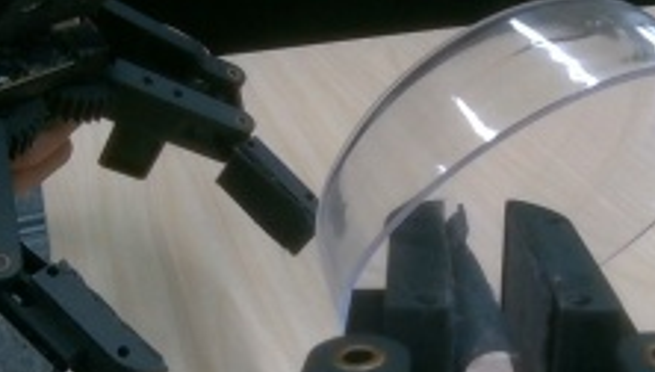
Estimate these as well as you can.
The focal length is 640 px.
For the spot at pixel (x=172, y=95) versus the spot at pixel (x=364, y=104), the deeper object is the spot at pixel (x=364, y=104).
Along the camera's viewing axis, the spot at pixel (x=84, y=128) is forty-two centimetres out.
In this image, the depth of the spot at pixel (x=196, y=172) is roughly thirty-eight centimetres.
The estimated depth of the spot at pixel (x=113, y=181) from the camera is thirty-eight centimetres.
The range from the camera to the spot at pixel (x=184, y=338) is twenty-eight centimetres.
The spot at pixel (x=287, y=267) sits thirty-two centimetres from the camera.
